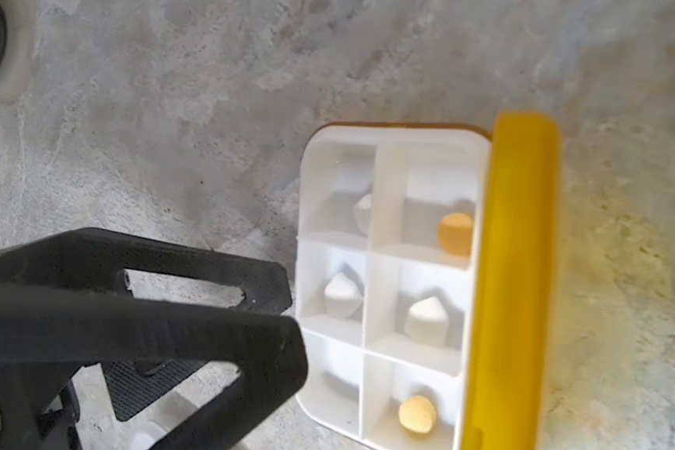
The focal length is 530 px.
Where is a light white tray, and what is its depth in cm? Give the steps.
Location: (422, 168)
Opposite edges: (368, 444), (398, 127)
Apparent span = √((398 − 368)² + (444 − 127)²) = 318 px
Physical span ≈ 9.8 cm
Distance from the camera = focal length × physical span ÷ apparent span = 530 × 9.8 ÷ 318 = 16.3 cm
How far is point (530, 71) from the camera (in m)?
0.145
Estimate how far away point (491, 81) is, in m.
0.151
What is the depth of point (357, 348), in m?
0.177
